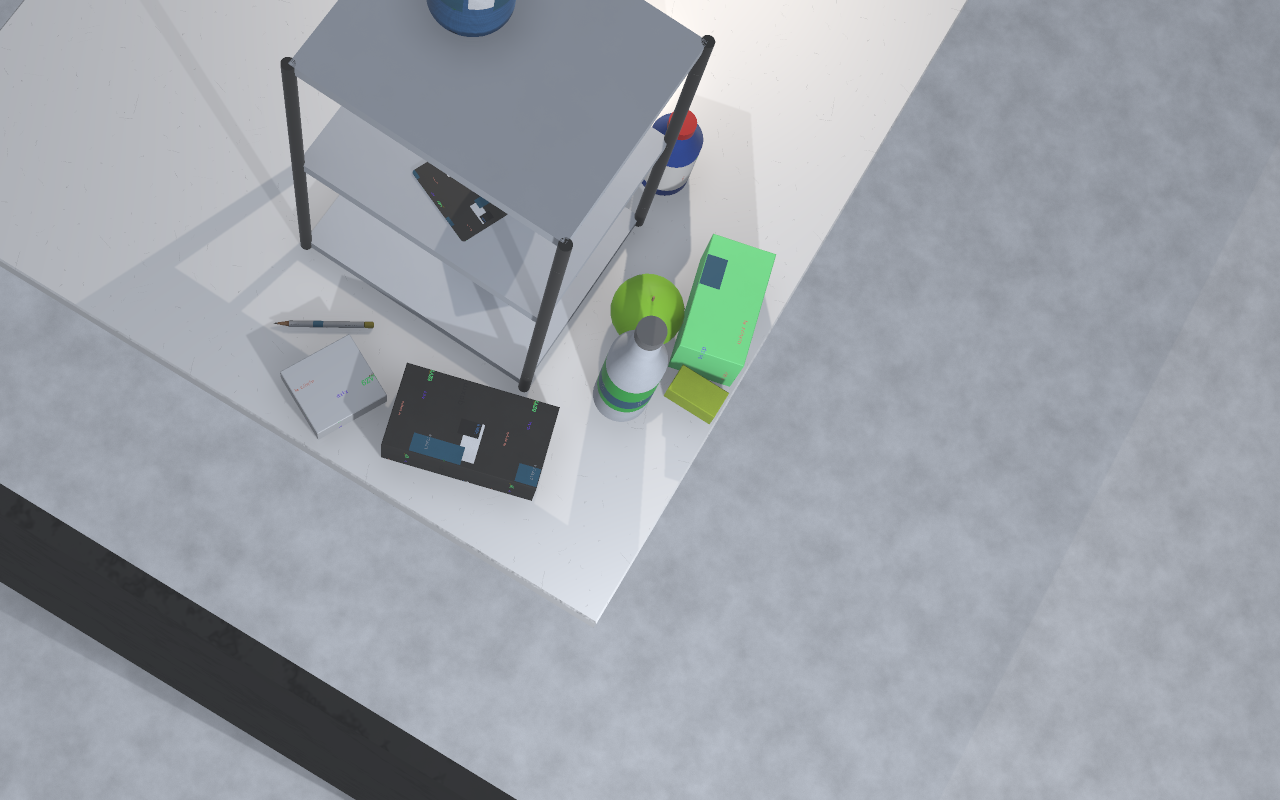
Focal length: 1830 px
Give me the depth of the pen located at [327, 324]. Report lengths in feet.
6.3 feet

Between point [729, 410] and point [295, 45], which is nearer the lens?
point [295, 45]

Please report the distance between the lens and point [426, 27]. Report lengths in feet.
5.1 feet

which is nearer, point [221, 456] or the box located at [333, 386]
the box located at [333, 386]

State how much farther from the camera point [908, 597] is than the block located at [696, 394]. Report lengths in feet.
2.6 feet

Depth estimate for point [734, 568], please. Report lengths in feet.
8.9 feet

